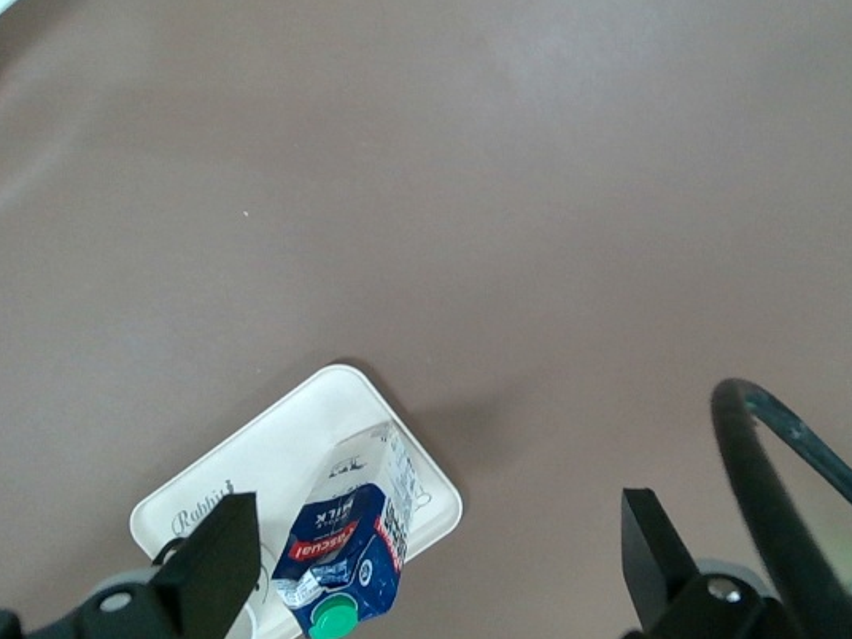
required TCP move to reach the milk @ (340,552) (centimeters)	left 8.2, down 15.6, forward 23.6
